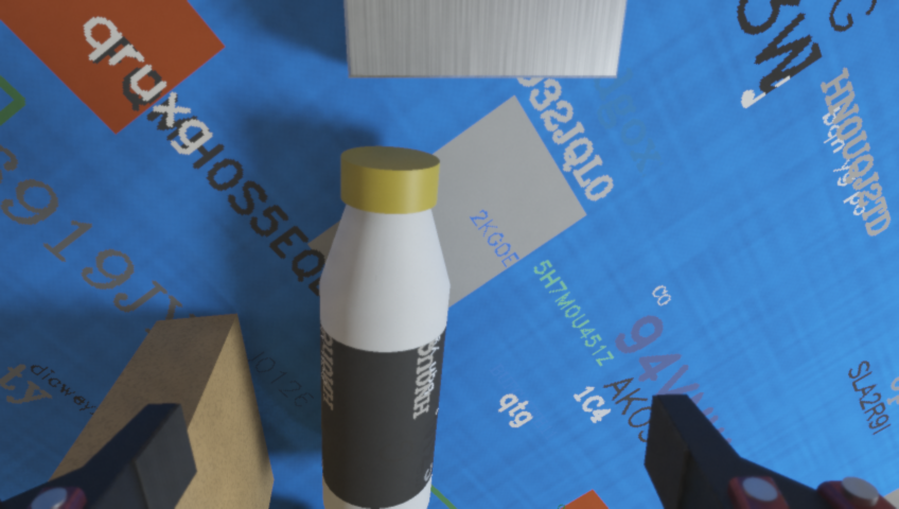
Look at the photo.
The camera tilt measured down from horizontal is 64°.
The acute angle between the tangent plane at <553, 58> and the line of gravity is 90°.
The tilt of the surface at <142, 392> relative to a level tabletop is 90°.
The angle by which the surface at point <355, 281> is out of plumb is 55°.
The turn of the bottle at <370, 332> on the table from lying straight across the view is 85°.
